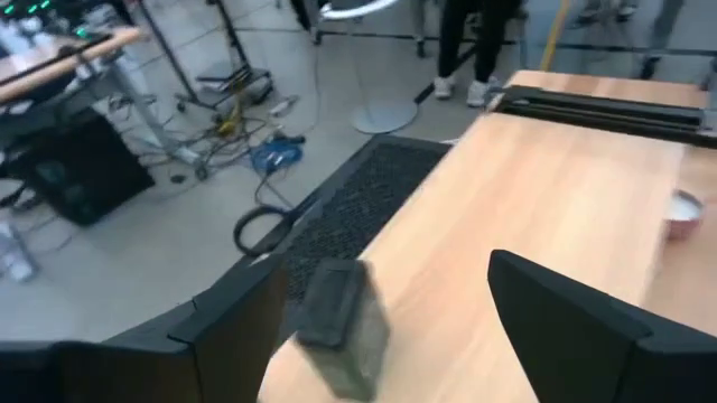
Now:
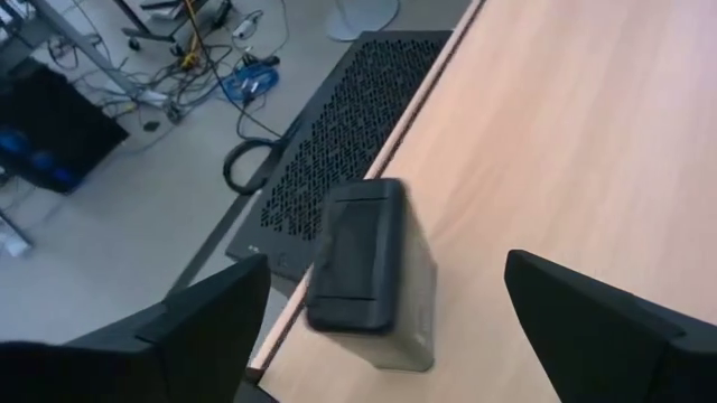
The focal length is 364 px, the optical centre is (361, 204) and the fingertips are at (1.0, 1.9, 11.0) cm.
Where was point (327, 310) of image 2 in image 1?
[307, 333]
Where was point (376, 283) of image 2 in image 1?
[338, 322]
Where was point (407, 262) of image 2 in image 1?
[361, 315]
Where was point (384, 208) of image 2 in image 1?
[351, 277]
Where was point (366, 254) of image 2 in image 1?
[336, 304]
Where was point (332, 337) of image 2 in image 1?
[306, 352]
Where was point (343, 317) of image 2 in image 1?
[315, 338]
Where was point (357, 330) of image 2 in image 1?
[322, 346]
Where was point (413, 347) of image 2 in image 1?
[358, 375]
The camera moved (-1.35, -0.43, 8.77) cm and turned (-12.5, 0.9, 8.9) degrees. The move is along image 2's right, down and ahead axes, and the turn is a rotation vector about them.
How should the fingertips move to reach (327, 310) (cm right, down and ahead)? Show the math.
Match in image 1: (307, 333)
Lens distortion: small
With the camera's turn undone = (307, 333) rotated by (12.5, -0.9, -8.9) degrees = (318, 256)
Disparity in y = 256 − 310 = -54 px
Pixels from centre = 256 − 204 = 52 px
Depth = (focal length × move down − pixels from centre × move ahead) / disparity = (364 × (-0.43) − 52 × 8.77) / (-54) = (-156.52 − 456.04) / (-54) = -612.56 / (-54) = 11.3 cm
Right of the camera = (x − centre x) × depth / focal length = (327 − 361) × 11.3 / 364 = -1.1 cm
Down from the camera = (y − centre y) × depth / focal length = (310 − 204) × 11.3 / 364 = 3.3 cm
Offset = (right, down, depth) − fingertips = (-1.1, 3.3, 11.3) − (1.0, 1.9, 11.0) = (-2.1, 1.4, 0.3) cm
Is that point where the fingertips would close? maybe
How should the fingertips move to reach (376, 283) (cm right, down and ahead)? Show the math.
Match in image 1: (338, 322)
Lens distortion: small
With the camera's turn undone = (338, 322) rotated by (12.5, -0.9, -8.9) degrees = (345, 242)
Disparity in y = 242 − 283 = -41 px
Pixels from centre = 242 − 204 = 38 px
Depth = (focal length × move down − pixels from centre × move ahead) / disparity = (364 × (-0.43) − 38 × 8.77) / (-41) = (-156.52 − 333.26) / (-41) = -489.78 / (-41) = 11.9 cm
Right of the camera = (x − centre x) × depth / focal length = (376 − 361) × 11.9 / 364 = 0.5 cm
Down from the camera = (y − centre y) × depth / focal length = (283 − 204) × 11.9 / 364 = 2.6 cm
Offset = (right, down, depth) − fingertips = (0.5, 2.6, 11.9) − (1.0, 1.9, 11.0) = (-0.5, 0.7, 0.9) cm
Is that point where the fingertips would close? maybe
